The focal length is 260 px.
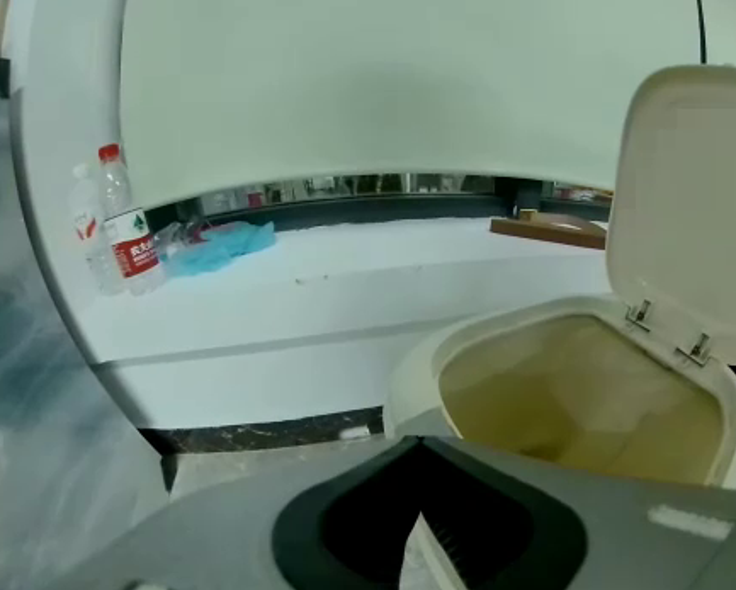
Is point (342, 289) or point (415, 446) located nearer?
point (415, 446)

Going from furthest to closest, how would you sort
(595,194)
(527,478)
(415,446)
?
(595,194) → (415,446) → (527,478)

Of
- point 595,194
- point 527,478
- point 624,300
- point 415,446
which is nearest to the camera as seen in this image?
point 527,478

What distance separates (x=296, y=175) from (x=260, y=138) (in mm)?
94

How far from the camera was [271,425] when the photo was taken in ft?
1.496

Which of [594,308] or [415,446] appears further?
[594,308]

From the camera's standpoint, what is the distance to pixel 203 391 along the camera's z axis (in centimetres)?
40.3

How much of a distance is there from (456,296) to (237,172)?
441 millimetres

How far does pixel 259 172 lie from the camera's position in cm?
44.3

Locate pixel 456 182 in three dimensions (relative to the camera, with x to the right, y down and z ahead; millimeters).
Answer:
(212, -285, 591)

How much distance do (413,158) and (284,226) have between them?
311mm

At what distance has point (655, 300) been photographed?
0.151 metres

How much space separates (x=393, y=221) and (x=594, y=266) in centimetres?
42.5

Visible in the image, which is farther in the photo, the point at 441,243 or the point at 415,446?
the point at 441,243

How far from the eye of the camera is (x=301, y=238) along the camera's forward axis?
496 millimetres

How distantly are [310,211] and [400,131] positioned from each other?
257mm

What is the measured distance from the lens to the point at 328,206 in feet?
1.878

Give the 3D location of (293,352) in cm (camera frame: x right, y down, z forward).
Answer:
(-11.4, 8.6, 38.3)

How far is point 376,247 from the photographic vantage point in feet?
1.370

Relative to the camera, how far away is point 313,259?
15.41 inches

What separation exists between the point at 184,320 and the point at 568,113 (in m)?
0.836

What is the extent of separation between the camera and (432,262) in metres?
0.340

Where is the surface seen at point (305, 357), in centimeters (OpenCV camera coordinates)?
(-9.8, 9.5, 39.0)
